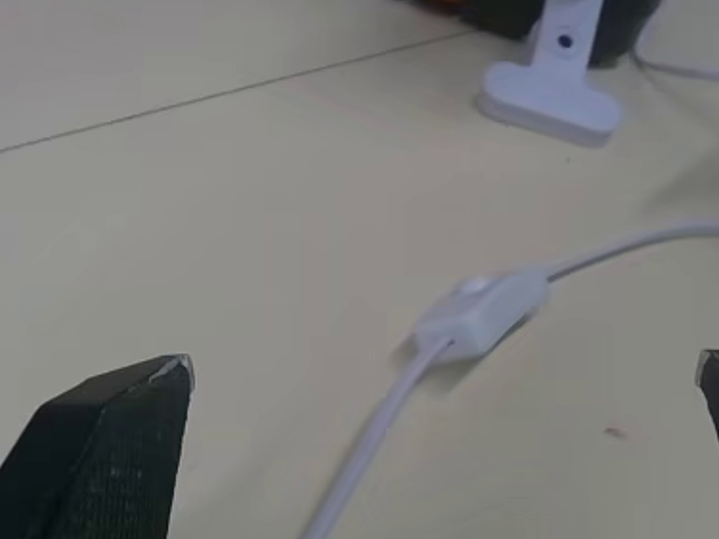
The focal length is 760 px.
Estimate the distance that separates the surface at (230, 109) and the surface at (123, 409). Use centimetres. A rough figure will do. Around 28 centimetres
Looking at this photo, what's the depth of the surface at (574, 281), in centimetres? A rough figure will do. Around 29 centimetres
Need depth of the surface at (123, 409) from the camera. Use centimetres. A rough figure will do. Around 8 centimetres
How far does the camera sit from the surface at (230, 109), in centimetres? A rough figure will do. Around 34 centimetres
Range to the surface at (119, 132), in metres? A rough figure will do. Around 0.32 metres
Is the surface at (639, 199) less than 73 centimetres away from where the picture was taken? Yep
